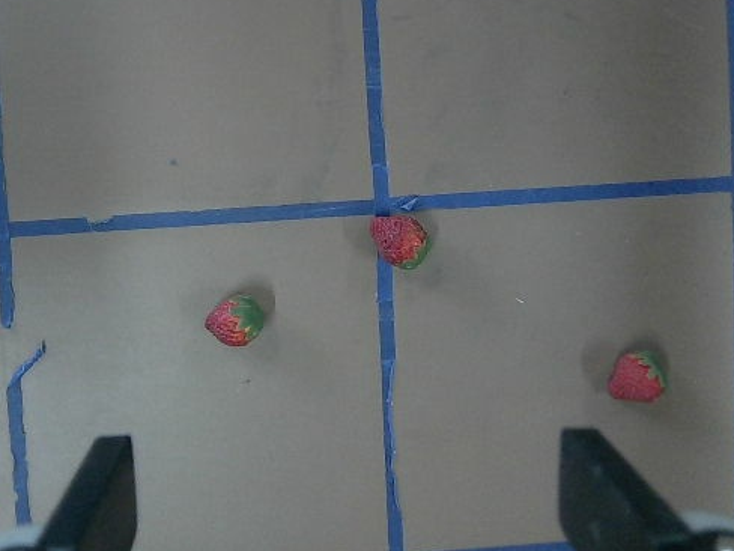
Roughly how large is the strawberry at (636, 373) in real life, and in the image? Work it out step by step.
Real size ≈ 3.1 cm
Opposite edges: (636, 351), (636, 401)
Size in pixels = 401 - 351 = 50 px
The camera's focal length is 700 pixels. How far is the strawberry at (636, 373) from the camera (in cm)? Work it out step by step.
Distance = focal length × real size / size in pixels = 700 × 3.1 / 50 = 43.4 cm
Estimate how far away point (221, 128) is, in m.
0.442
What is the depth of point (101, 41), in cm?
43.7
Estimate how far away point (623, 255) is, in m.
0.455
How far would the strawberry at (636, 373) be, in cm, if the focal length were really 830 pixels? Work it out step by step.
Distance = focal length × real size / size in pixels = 830 × 3.1 / 50 = 51.5 cm
